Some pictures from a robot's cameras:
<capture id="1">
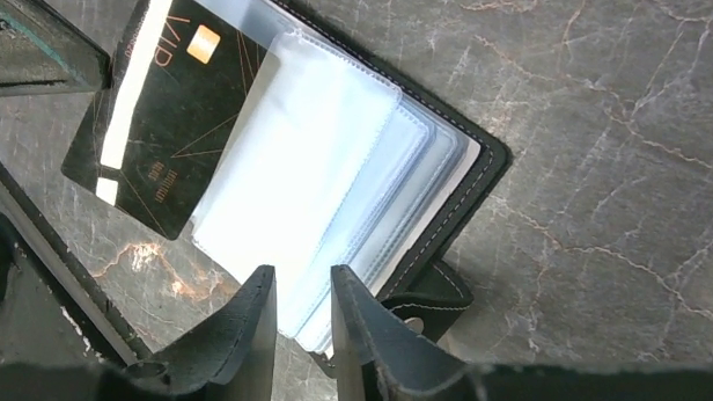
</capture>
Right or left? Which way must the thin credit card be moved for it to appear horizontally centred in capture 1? right
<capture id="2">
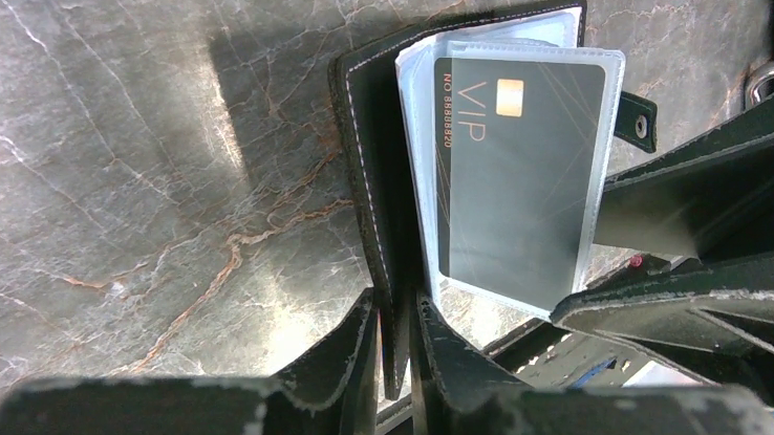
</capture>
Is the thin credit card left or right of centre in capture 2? right
